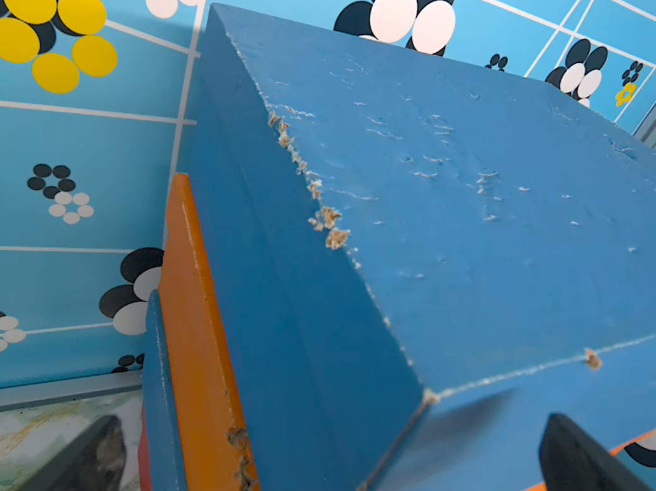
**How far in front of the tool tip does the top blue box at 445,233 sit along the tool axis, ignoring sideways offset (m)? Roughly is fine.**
0.06 meters

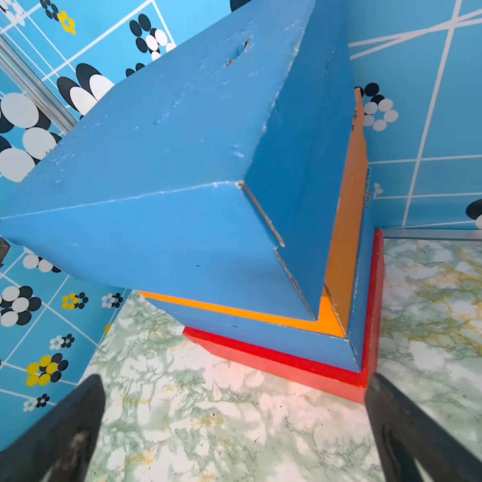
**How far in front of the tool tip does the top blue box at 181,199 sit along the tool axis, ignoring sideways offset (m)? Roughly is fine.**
0.05 meters

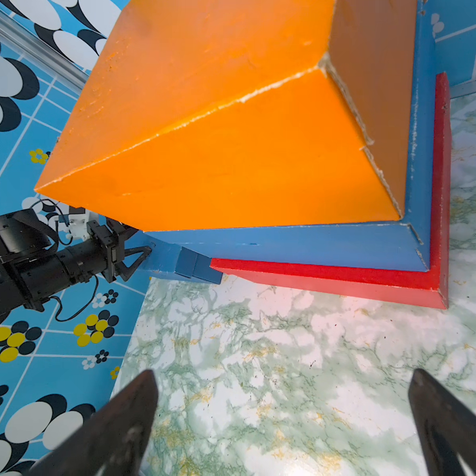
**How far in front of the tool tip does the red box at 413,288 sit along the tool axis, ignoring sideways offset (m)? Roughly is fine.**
0.15 meters

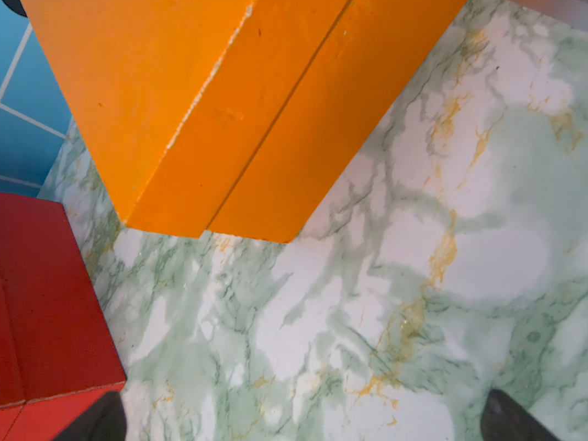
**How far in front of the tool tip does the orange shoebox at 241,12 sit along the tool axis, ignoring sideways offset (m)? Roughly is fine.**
0.09 meters

